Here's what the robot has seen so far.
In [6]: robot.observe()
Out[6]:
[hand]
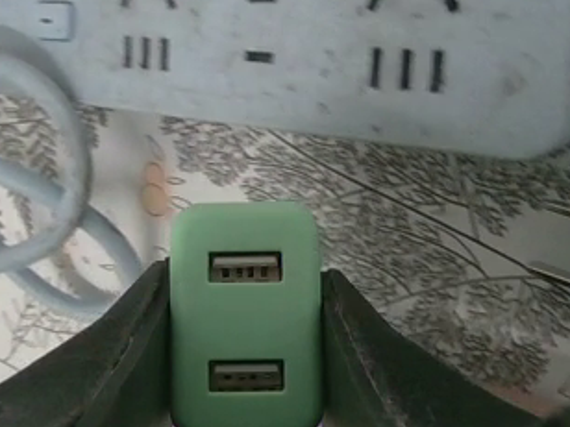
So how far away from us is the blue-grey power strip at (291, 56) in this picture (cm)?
15.4
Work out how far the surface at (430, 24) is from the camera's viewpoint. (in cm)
13.5
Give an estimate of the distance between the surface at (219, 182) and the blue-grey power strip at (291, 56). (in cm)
6.0
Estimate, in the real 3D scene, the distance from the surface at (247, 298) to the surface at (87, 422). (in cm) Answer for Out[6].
5.0
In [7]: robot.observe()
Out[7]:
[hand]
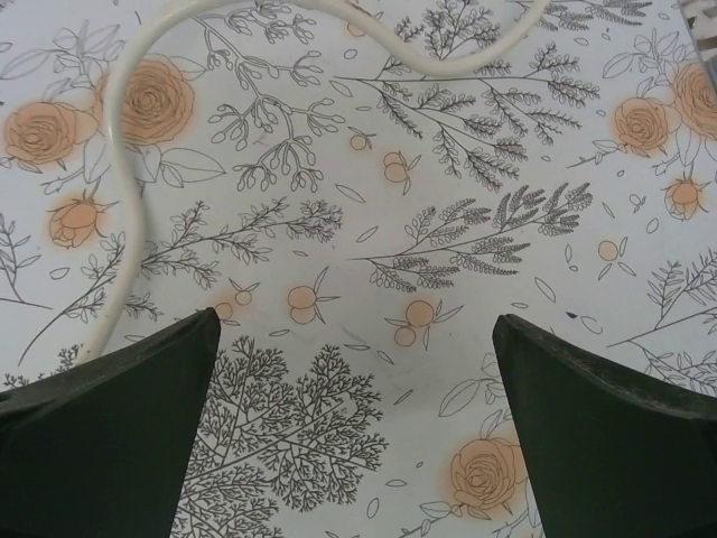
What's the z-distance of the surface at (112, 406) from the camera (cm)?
8.7
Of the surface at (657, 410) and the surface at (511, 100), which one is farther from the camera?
surface at (511, 100)
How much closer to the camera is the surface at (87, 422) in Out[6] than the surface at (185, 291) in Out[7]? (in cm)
9.6
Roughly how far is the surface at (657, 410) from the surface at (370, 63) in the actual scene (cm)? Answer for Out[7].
17.4
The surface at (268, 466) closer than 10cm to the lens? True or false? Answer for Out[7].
False
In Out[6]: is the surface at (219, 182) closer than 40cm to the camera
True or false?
True
